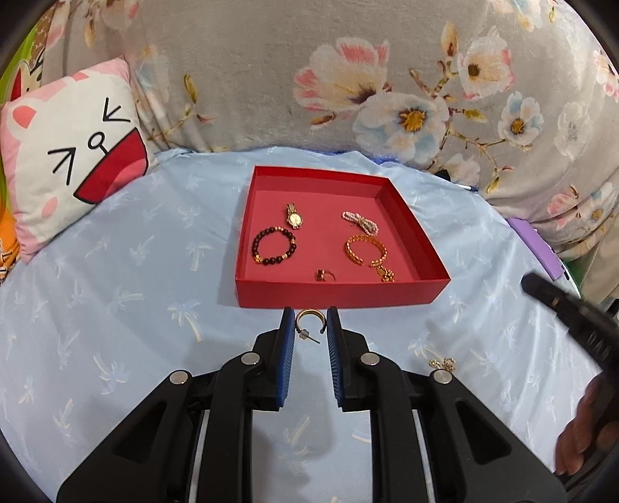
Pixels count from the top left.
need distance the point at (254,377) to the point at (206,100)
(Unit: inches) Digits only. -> 20.4
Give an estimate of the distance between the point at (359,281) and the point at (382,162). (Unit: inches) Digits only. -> 14.0
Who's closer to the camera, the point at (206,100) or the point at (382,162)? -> point at (206,100)
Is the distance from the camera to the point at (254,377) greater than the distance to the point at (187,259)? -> no
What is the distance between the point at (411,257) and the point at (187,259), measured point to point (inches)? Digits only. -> 12.4
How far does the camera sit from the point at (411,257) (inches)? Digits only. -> 13.2
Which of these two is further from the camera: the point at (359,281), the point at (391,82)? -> point at (391,82)
